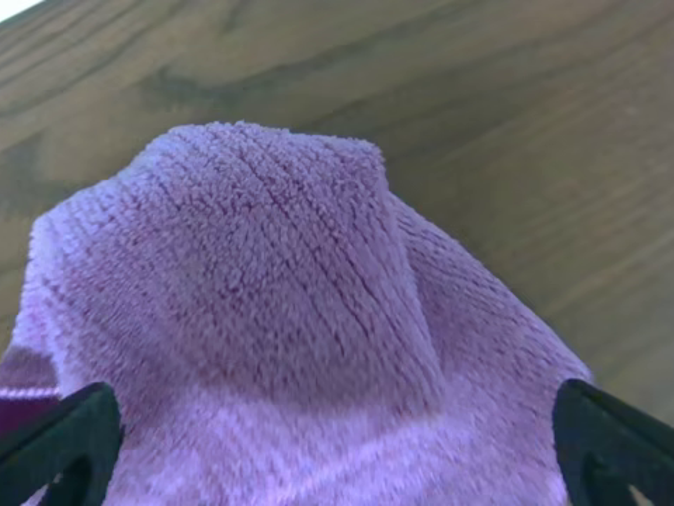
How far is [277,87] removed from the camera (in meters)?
0.190

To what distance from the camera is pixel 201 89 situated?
7.56 inches

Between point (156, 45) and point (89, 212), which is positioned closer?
point (89, 212)

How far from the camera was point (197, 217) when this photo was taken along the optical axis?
13.1 cm

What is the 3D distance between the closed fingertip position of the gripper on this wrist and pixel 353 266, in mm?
48

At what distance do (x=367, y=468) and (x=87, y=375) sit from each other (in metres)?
0.087

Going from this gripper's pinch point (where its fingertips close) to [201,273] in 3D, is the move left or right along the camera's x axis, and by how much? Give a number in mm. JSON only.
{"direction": "left", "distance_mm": 37}

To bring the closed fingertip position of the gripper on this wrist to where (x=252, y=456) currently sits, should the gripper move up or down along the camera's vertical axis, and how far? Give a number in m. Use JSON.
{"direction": "down", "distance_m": 0.025}

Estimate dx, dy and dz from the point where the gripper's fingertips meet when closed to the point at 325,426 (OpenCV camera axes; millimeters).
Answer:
(-2, 16, 38)

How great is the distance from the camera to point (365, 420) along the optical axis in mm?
134

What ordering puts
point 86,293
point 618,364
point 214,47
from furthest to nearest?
point 214,47 > point 618,364 > point 86,293

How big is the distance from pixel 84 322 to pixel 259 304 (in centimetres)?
4.9

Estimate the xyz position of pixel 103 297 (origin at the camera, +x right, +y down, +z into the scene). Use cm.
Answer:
(-6.7, 1.3, 12.8)

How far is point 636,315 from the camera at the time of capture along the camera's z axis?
161mm

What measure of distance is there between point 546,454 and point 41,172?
0.219 meters

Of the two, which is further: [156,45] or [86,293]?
[156,45]

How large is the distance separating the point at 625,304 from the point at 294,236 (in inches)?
4.76

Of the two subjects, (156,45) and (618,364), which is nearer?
(618,364)

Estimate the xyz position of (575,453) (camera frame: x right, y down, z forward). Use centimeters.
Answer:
(4.5, 3.8, 8.7)

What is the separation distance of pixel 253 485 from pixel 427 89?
157 mm

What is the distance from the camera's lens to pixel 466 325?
150 millimetres

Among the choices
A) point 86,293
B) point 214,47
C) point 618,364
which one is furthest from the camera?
point 214,47

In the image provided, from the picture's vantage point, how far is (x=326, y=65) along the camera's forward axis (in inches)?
7.50

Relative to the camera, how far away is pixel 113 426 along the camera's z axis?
3.55 inches

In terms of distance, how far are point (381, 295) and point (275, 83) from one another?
109 mm

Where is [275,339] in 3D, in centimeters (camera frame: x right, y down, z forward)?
(-1.8, 2.5, 13.0)

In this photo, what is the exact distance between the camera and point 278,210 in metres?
0.132
